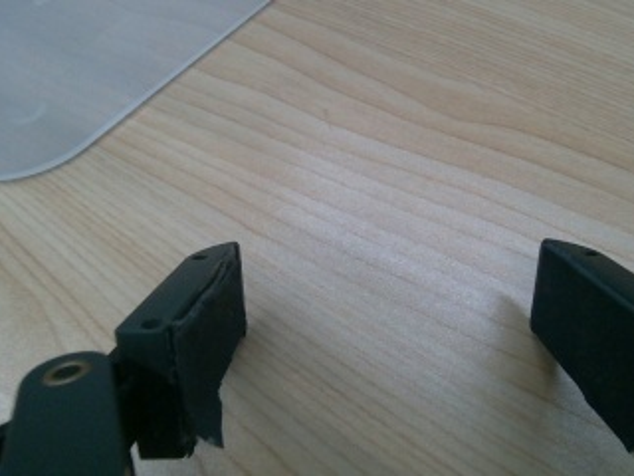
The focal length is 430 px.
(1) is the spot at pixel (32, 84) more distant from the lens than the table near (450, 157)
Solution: yes
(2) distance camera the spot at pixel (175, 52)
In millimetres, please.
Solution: 163 millimetres
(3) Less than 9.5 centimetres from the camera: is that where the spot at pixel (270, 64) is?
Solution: no
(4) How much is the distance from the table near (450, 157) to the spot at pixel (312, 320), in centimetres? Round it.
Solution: 7 centimetres
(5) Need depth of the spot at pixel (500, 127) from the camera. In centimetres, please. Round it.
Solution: 13 centimetres
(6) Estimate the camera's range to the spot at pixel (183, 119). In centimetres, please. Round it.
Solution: 15 centimetres
